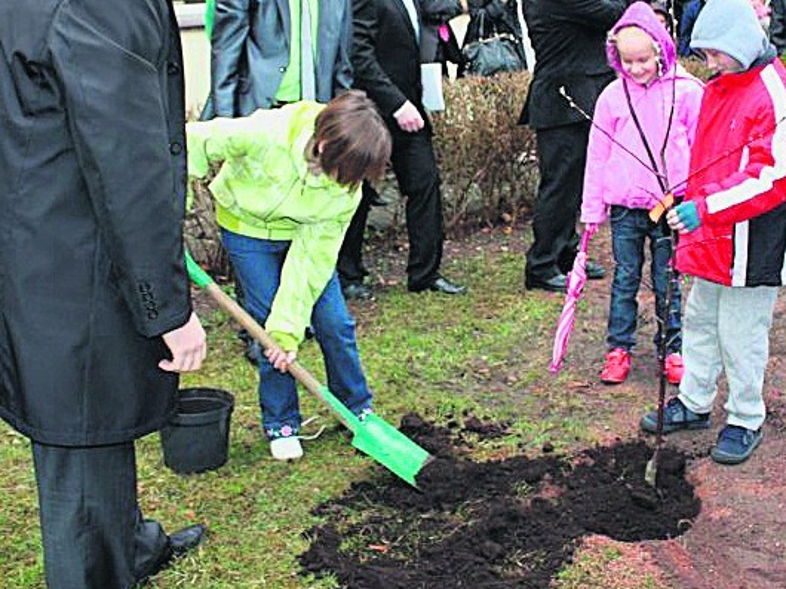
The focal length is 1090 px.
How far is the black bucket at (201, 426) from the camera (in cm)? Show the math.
Edge pixels: (197, 387), (197, 474)
Physical size ≈ 33.0 cm
Apparent size = 474 - 387 = 87 px
Distance = focal length * physical size / apparent size = 1090 * 33.0 / 87 = 413.4 cm
